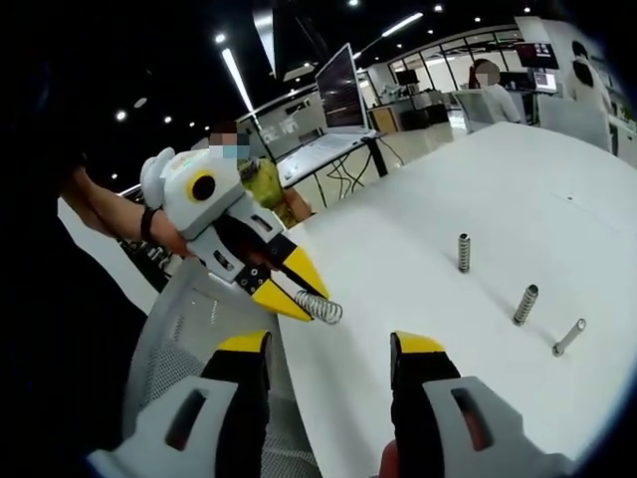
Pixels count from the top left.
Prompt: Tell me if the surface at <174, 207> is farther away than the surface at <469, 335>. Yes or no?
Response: no

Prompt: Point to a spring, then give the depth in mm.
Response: <322, 308>, 148 mm

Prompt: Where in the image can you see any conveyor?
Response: no conveyor in this image

